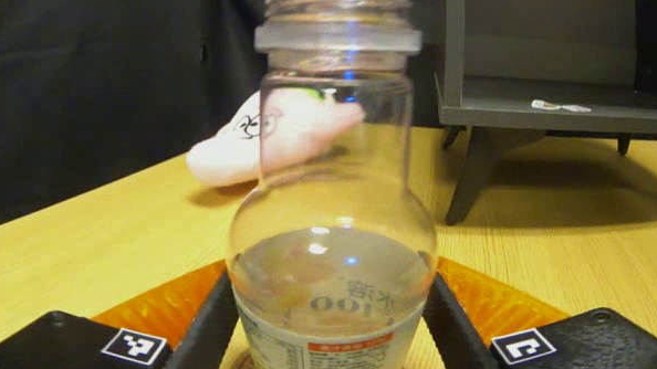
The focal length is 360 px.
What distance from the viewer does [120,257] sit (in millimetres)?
290

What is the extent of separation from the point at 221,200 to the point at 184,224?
2.66 inches

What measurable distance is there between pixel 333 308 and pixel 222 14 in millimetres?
856

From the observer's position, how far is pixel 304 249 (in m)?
0.095

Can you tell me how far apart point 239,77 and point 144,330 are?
811 millimetres

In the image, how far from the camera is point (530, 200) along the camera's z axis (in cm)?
37.5

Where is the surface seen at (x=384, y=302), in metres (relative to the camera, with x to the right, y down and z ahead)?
(0.015, 0.039, 0.096)

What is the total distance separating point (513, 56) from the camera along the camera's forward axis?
0.445 metres

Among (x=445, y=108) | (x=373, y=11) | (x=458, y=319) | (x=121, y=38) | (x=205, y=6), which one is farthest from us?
(x=205, y=6)

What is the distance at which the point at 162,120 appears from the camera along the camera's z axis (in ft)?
2.552

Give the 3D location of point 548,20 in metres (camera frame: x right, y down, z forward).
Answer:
(0.333, -0.258, 0.398)

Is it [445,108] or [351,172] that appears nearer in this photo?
[351,172]

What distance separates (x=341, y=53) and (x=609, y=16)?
1.871 ft

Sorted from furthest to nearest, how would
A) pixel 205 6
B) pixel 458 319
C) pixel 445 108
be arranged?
pixel 205 6 > pixel 445 108 > pixel 458 319

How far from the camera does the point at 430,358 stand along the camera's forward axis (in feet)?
0.635

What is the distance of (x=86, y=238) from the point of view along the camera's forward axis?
1.022 feet

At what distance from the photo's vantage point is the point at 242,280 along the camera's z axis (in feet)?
0.340

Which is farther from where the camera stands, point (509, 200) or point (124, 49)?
point (124, 49)

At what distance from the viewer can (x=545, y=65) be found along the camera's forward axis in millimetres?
436

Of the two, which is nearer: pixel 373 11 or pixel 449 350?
pixel 373 11

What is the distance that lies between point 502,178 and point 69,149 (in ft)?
2.721

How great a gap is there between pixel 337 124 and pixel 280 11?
0.122ft

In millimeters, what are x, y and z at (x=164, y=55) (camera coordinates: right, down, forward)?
(-395, -324, 718)
